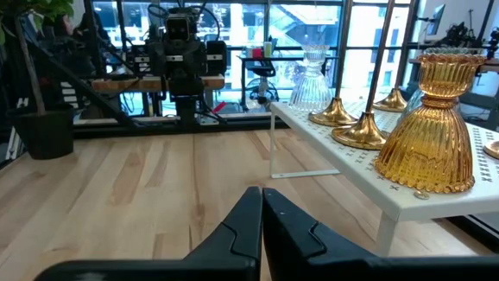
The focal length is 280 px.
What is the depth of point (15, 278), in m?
0.30
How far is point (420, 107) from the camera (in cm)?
20.5
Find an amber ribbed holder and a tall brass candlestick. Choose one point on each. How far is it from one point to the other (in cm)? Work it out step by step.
Amber ribbed holder: at (425, 156), depth: about 19.6 cm
Tall brass candlestick: at (363, 137), depth: about 27.5 cm
Gap in the image plane: about 2.1 cm
Depth gap = 27.5 - 19.6 = 7.9 cm
Straight-line distance = sqrt(gap in the image plane^2 + depth gap^2) = sqrt(2.1^2 + 7.9^2) = 8.2 cm
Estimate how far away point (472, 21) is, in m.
2.86
